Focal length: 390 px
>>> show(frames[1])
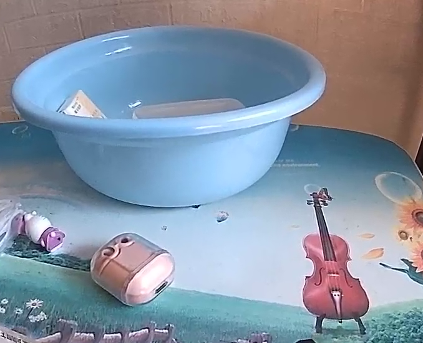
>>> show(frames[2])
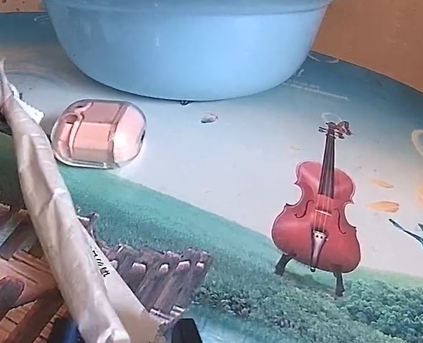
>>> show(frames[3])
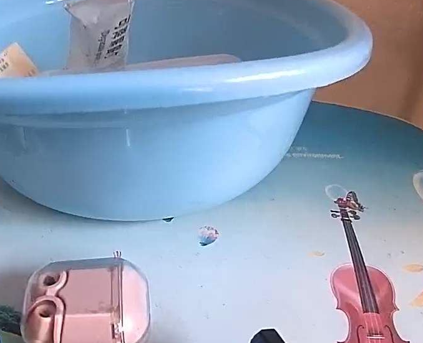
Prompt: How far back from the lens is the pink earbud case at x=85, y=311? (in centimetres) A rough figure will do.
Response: 12

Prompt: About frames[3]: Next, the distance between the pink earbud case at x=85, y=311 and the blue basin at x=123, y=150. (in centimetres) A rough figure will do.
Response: 6

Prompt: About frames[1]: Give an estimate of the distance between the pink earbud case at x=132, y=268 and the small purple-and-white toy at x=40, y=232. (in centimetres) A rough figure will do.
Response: 9

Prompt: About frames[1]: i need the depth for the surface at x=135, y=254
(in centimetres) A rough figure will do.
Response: 22

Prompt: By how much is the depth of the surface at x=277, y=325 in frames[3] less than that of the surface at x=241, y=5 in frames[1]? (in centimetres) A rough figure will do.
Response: 57

